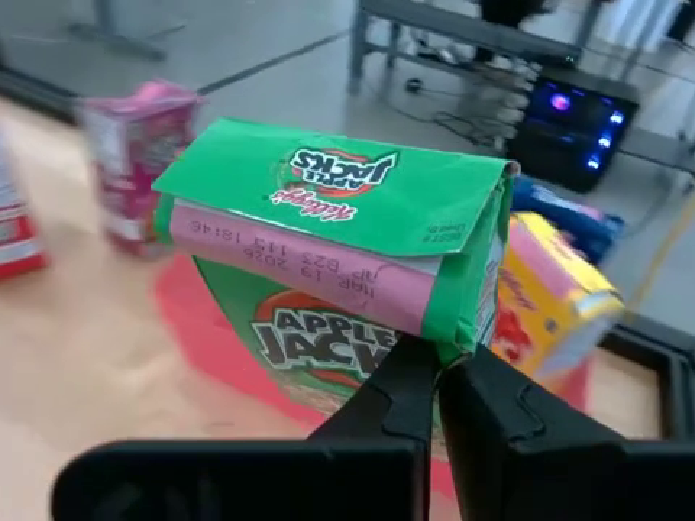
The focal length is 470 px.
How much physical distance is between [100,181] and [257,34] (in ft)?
11.109

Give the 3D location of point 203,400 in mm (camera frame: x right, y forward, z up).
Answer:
(-92, 308, -90)

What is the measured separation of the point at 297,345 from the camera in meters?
0.133

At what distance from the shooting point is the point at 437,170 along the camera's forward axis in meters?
0.100

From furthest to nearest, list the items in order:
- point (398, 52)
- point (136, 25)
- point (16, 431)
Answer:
point (136, 25), point (398, 52), point (16, 431)

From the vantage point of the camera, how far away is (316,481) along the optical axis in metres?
0.035

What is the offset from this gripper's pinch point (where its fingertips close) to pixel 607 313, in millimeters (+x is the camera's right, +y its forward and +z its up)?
(112, 119, -8)

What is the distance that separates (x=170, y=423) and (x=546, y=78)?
2.247 meters

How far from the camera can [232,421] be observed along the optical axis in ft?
0.982

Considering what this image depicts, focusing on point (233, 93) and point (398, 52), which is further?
point (398, 52)

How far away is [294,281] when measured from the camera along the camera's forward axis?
10.4 centimetres

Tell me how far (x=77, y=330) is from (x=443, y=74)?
335.3 centimetres

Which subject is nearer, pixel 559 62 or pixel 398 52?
pixel 559 62

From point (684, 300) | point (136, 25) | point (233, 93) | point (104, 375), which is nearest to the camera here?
point (104, 375)

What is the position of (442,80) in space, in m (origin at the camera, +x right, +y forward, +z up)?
(0.662, 3.196, 1.247)

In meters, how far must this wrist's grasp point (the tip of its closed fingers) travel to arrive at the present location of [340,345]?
0.026

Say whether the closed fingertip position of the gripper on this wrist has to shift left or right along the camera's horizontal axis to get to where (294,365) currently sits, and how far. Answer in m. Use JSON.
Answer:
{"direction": "left", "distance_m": 0.035}

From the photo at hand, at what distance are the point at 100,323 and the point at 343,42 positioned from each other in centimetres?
355.6

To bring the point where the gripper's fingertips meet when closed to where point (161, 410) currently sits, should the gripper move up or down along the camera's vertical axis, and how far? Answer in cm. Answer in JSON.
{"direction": "down", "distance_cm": 7.4}

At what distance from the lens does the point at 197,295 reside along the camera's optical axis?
0.333 m

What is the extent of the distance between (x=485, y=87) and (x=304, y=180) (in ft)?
10.879

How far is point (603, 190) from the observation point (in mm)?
2357

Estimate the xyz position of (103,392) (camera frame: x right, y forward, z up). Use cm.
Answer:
(-15.2, 30.5, -8.3)

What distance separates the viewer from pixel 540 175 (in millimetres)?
2313

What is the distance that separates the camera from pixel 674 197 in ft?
7.916

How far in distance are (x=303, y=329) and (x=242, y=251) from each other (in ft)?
0.096

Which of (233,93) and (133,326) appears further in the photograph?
(233,93)
